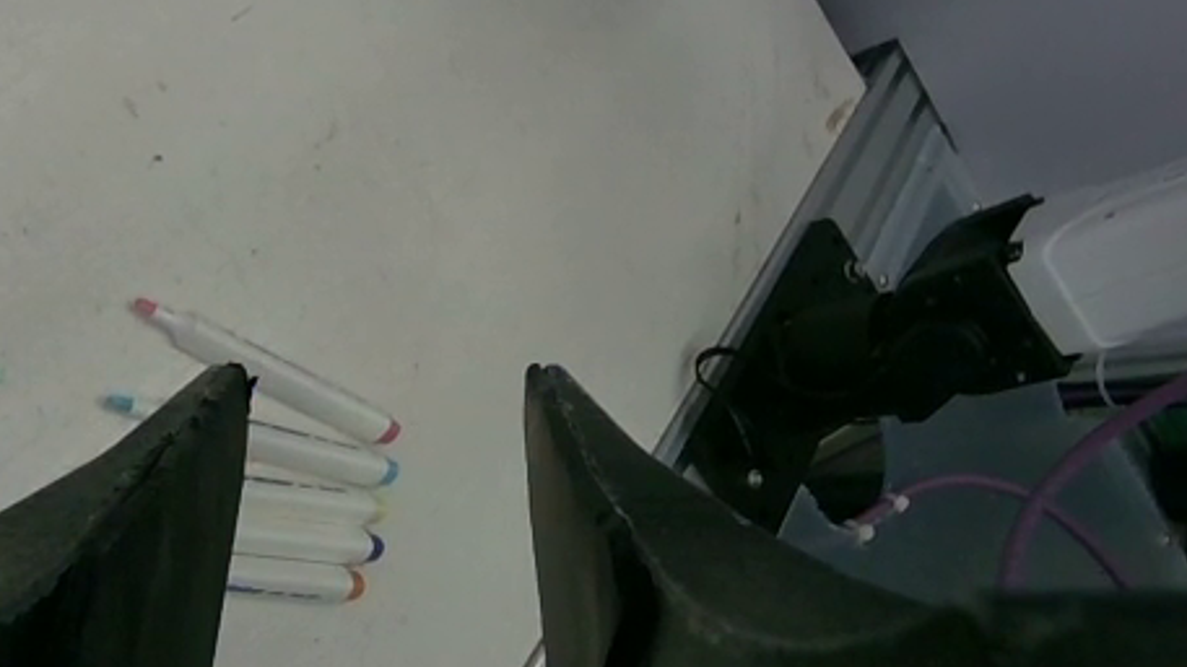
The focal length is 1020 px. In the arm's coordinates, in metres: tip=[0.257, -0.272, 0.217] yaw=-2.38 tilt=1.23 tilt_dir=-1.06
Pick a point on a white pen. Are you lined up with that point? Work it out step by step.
White pen: pixel (206, 341)
Where the gripper would land if lowered vertically: (16, 452)
Offset right in the image: about 0.058 m
Offset up in the image: about 0.040 m
Image right, in the arm's axes = (cos(yaw), sin(yaw)) = (cos(-2.38), sin(-2.38)) = (-0.724, -0.690)
Image up, in the arm's axes = (-sin(yaw), cos(yaw)) = (0.690, -0.724)
Move = offset right * image right + offset up * image up = 0.058 * (-0.724, -0.690) + 0.040 * (0.690, -0.724) = (-0.014, -0.069) m
Target = tip + move = (0.257, -0.272) + (-0.014, -0.069) = (0.243, -0.341) m
Length of the move = sqrt((-0.014)^2 + (-0.069)^2) = 0.070 m
Lined up (within 0.02 m)? 0.070 >= 0.02, so no
